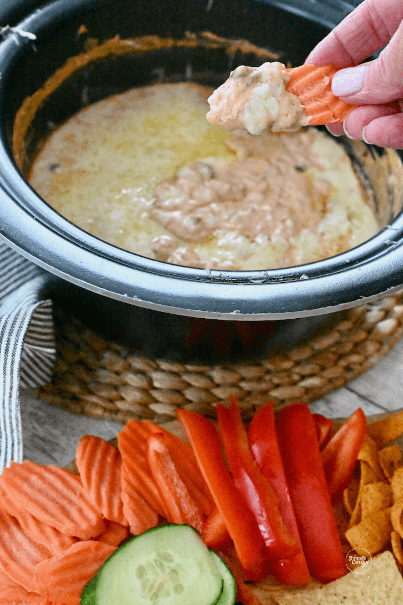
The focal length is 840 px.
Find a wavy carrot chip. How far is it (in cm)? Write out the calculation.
Pixel: (102, 476)
Edge pixels: (87, 435), (120, 524)
Apparent size = sqrt((120 - 87)^2 + (524 - 435)^2) = 95 px
Actual size ≈ 3.7 cm
Depth = focal length * actual size / apparent size = 840 * 3.7 / 95 = 32.7 cm
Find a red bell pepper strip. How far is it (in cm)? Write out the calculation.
Pixel: (310, 493)
Edge pixels: (289, 406), (330, 581)
Apparent size = sqrt((330 - 289)^2 + (581 - 406)^2) = 180 px
Actual size ≈ 6.8 cm
Depth = focal length * actual size / apparent size = 840 * 6.8 / 180 = 31.7 cm
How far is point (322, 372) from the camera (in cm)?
37.9
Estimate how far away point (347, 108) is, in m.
0.31
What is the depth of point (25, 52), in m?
0.36
